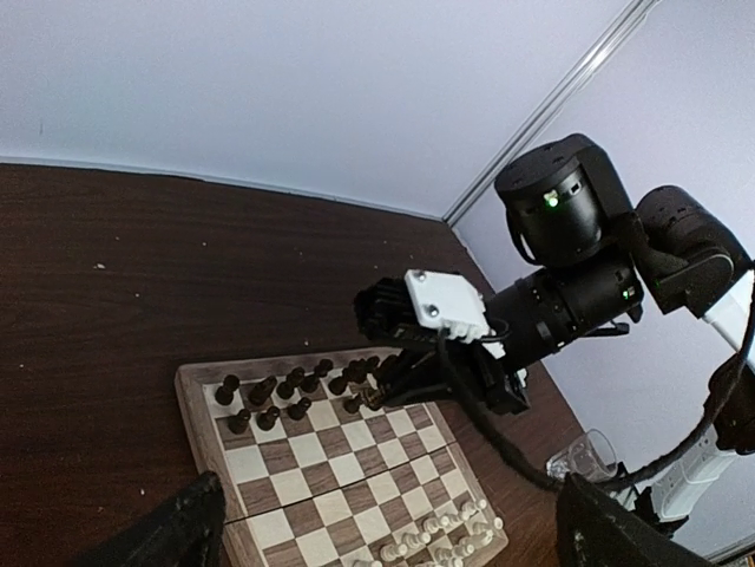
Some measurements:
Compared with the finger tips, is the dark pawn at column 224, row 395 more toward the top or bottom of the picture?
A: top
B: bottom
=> A: top
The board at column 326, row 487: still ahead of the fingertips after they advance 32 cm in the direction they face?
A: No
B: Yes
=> A: No
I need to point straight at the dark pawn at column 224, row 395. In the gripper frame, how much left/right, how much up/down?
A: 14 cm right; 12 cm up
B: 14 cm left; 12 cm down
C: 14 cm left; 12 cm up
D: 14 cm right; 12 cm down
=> B: 14 cm left; 12 cm down
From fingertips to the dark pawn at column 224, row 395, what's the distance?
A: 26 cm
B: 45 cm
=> A: 26 cm
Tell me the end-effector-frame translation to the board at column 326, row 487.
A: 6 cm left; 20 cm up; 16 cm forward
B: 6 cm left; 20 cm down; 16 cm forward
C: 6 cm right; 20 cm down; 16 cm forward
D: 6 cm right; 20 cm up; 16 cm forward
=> B: 6 cm left; 20 cm down; 16 cm forward
